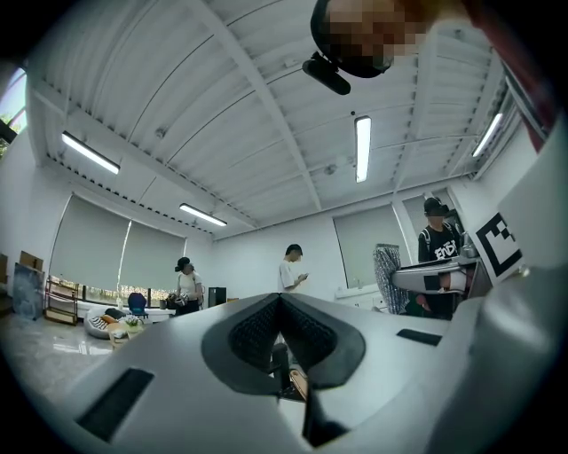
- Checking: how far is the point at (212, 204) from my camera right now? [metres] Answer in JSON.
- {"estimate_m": 2.51}
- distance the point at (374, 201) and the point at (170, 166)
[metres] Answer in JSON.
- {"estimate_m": 4.25}
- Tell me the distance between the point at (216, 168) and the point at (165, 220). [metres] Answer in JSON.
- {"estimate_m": 2.57}
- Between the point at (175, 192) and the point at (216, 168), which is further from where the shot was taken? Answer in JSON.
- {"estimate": "point at (175, 192)"}
